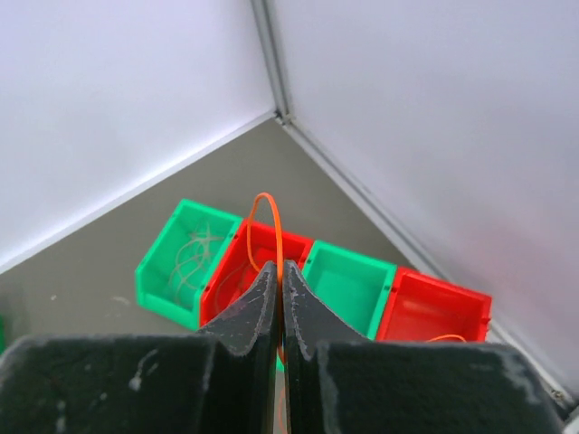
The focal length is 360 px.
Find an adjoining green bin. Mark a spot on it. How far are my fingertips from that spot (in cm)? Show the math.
Where the fingertips would meet: pixel (280, 268), depth ≈ 14.9 cm
Adjoining green bin: pixel (174, 273), depth ≈ 60.3 cm
Ahead = object depth - fingertip depth = 60.3 - 14.9 = 45.4 cm
Right of the fingertips ≈ -19.3 cm
Down from the fingertips ≈ 7.1 cm
Distance = √(ahead² + right² + down²) = √(45.4² + (-19.3)² + 7.1²) = 49.8 cm
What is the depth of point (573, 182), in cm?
30.5
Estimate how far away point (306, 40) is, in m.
0.563
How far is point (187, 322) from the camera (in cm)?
53.5
